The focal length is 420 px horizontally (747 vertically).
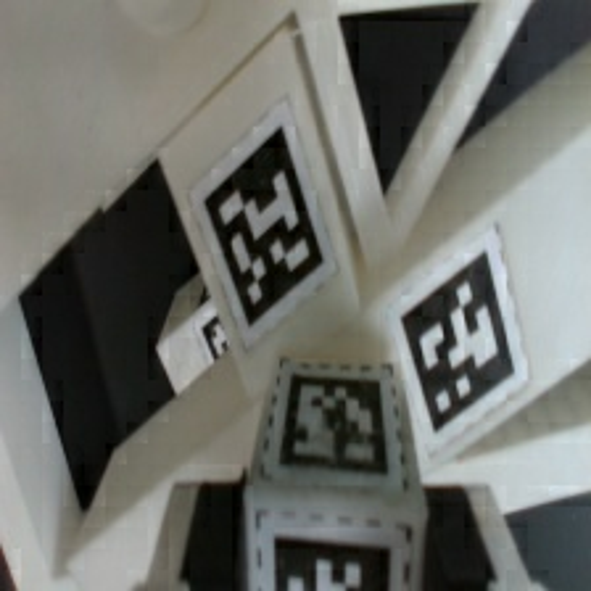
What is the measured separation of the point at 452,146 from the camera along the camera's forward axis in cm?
9.7

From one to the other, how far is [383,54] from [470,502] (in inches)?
5.26

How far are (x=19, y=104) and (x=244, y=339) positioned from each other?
56 millimetres

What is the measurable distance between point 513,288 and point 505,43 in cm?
3.1

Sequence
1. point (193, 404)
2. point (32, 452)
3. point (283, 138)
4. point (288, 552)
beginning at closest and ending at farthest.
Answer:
1. point (288, 552)
2. point (283, 138)
3. point (193, 404)
4. point (32, 452)

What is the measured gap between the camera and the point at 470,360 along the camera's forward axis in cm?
9.8

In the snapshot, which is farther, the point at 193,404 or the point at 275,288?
the point at 193,404

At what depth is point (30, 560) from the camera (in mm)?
211

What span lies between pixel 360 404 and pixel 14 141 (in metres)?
0.081

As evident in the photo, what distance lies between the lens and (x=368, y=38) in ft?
0.589

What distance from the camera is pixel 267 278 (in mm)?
97

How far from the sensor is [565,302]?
94 mm

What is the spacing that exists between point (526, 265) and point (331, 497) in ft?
0.189

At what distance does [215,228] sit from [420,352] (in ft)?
0.167

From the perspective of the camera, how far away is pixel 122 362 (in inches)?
8.82

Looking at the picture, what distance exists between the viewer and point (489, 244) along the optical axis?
9.2cm

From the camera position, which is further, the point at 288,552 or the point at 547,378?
the point at 547,378

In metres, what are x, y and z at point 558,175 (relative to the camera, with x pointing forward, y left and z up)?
(0.088, -0.054, 0.014)

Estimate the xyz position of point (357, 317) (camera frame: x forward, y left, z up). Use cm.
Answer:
(9.8, -1.4, -0.4)

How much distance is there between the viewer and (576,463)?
18.0cm

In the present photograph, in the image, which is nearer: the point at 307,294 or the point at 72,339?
the point at 307,294

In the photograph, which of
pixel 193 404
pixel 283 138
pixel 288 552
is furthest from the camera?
pixel 193 404

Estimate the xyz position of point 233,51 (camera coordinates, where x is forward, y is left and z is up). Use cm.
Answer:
(8.6, 1.4, 2.8)
